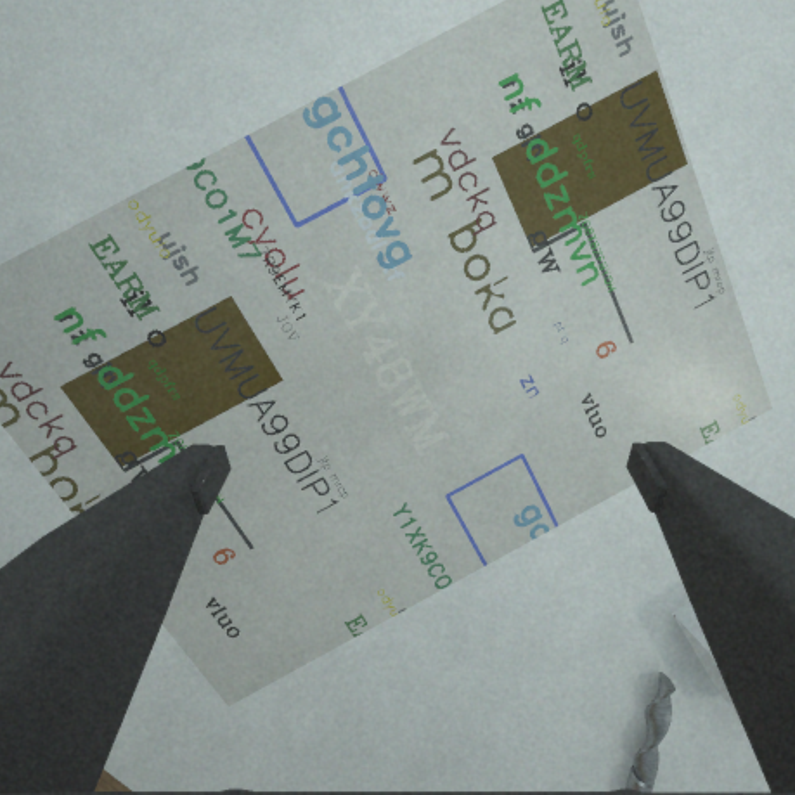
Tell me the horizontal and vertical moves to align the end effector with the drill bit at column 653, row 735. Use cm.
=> 12.1 cm to the right, then 21.9 cm down.
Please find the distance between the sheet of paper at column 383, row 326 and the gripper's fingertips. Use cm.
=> ~9.7 cm.
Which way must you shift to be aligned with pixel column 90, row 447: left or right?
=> Left.
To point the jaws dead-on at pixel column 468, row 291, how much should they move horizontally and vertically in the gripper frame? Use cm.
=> 1.8 cm to the right, then 0.0 cm up.
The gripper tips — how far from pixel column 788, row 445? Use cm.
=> ~22.1 cm.
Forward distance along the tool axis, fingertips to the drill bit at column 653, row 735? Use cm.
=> ~3.1 cm.
